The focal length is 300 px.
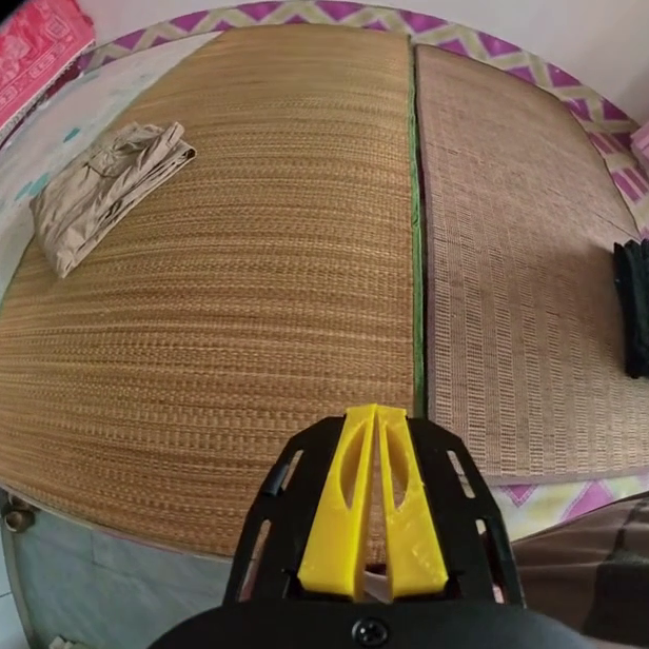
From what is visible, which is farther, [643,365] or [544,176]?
[544,176]

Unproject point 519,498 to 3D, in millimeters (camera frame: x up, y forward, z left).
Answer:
(-296, 385, -346)

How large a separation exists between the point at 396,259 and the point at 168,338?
42.4 centimetres

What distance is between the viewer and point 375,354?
475mm

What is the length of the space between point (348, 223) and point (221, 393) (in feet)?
1.248

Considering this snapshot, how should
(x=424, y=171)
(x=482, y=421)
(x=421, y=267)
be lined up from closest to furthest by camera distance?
(x=482, y=421), (x=421, y=267), (x=424, y=171)

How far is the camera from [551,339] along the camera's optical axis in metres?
0.516

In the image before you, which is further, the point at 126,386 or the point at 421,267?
the point at 421,267

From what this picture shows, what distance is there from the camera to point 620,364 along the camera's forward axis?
506 mm

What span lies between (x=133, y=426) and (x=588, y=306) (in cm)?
100.1

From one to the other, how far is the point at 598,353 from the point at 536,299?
22.0 centimetres

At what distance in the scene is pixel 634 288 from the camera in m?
0.529

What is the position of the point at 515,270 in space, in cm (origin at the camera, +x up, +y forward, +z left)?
(14.3, 57.8, -41.2)

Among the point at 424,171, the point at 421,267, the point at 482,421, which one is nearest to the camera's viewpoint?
the point at 482,421

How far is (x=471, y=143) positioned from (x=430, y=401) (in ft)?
2.665

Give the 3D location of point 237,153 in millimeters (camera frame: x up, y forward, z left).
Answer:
(419, 669, 218)

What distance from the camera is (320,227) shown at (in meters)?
0.567

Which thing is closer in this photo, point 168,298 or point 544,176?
point 168,298

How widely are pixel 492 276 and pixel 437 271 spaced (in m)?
0.129

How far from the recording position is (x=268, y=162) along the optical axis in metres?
0.650

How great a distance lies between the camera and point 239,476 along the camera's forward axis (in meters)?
0.386

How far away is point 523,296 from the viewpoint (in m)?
0.551

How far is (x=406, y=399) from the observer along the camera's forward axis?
1.470 feet
